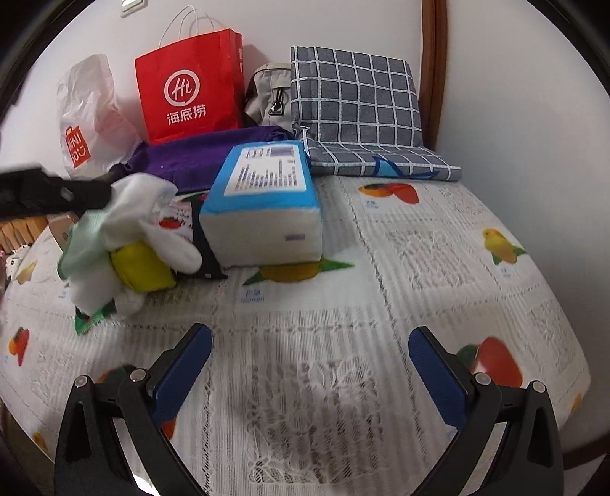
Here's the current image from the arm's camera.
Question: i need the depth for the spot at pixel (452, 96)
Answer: about 412 millimeters

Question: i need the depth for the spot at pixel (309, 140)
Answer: about 338 millimeters

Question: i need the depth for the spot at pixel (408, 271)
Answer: about 186 millimeters

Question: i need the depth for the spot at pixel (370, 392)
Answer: about 119 millimeters

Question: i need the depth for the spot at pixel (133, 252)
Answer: about 135 millimeters

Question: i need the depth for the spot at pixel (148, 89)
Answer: about 317 millimeters

